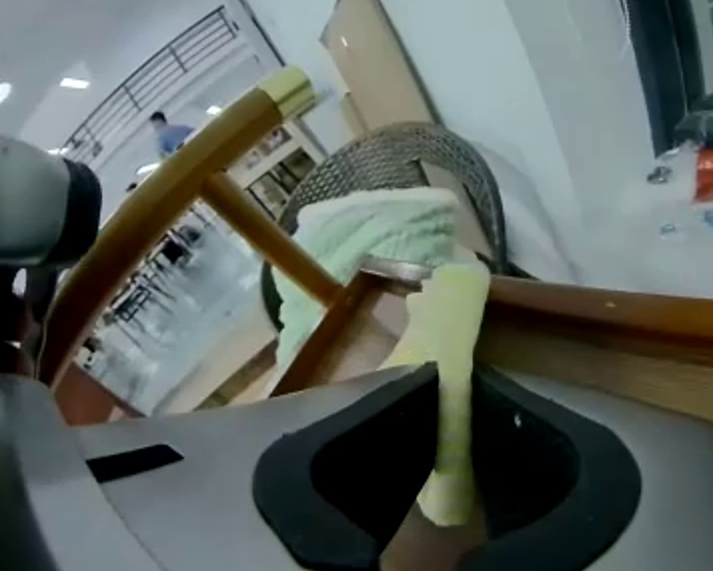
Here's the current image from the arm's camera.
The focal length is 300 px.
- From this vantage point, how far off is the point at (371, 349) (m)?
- 0.167 m.
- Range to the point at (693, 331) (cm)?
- 5.2 cm.
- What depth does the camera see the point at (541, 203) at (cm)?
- 45.4 cm.
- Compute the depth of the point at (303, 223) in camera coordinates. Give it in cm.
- 64.7 cm.
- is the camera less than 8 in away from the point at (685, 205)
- No.
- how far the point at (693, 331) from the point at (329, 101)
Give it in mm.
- 1505 mm.
